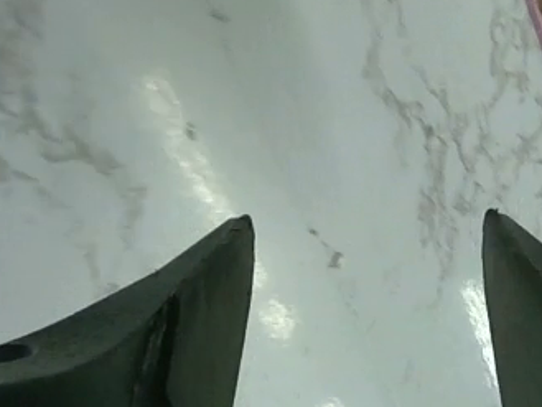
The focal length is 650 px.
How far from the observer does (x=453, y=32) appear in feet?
0.985

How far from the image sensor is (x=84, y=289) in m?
0.250

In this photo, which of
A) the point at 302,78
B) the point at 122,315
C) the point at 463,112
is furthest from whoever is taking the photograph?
the point at 463,112

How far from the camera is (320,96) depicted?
0.905 ft

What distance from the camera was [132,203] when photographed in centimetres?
25.1

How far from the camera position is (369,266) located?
0.302 meters

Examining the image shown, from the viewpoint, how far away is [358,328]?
305 mm

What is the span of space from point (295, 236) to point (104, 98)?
0.097 meters

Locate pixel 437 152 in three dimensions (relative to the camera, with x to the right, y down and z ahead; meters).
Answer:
(0.081, -0.025, 0.308)

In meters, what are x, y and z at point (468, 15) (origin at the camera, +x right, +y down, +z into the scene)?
(0.097, -0.093, 0.303)

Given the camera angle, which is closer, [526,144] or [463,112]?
[463,112]

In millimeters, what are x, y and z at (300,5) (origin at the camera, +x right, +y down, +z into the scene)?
(12, -82, 265)

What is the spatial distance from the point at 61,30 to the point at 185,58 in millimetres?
44

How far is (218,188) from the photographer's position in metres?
0.264

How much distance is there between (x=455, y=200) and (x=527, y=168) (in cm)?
5.3

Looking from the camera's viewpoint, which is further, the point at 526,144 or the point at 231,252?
the point at 526,144

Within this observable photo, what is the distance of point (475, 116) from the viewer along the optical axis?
315mm

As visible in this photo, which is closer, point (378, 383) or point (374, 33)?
point (374, 33)

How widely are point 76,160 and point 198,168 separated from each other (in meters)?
0.044

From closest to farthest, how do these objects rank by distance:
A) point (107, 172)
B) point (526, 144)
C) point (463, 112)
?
1. point (107, 172)
2. point (463, 112)
3. point (526, 144)

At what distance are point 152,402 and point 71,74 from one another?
0.566ft

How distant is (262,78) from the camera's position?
264 mm
